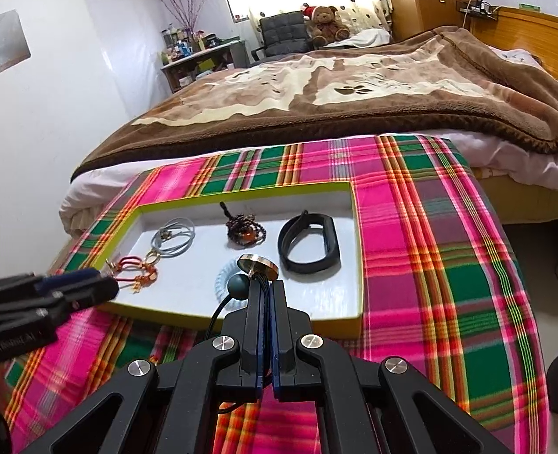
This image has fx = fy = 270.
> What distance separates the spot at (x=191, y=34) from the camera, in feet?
6.8 ft
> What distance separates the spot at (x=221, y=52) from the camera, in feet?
6.9 ft
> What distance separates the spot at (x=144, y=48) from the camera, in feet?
5.8 ft
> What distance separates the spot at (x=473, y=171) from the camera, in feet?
1.5 ft
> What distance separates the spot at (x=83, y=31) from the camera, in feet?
3.7 ft
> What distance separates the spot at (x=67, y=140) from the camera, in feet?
3.9 ft
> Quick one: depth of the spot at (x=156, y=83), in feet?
6.5 ft
